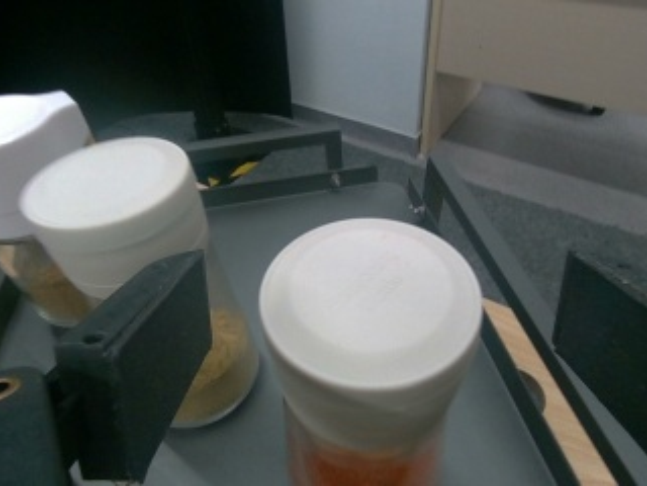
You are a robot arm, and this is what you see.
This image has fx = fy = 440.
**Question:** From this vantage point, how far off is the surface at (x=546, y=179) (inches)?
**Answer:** In camera coordinates, the surface at (x=546, y=179) has a depth of 63.1 in.

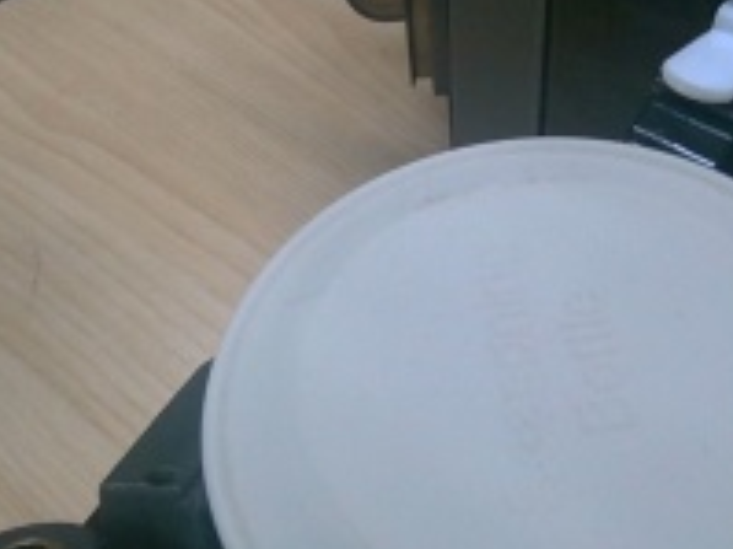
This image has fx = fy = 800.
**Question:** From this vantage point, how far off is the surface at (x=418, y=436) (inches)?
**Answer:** In camera coordinates, the surface at (x=418, y=436) has a depth of 2.9 in.

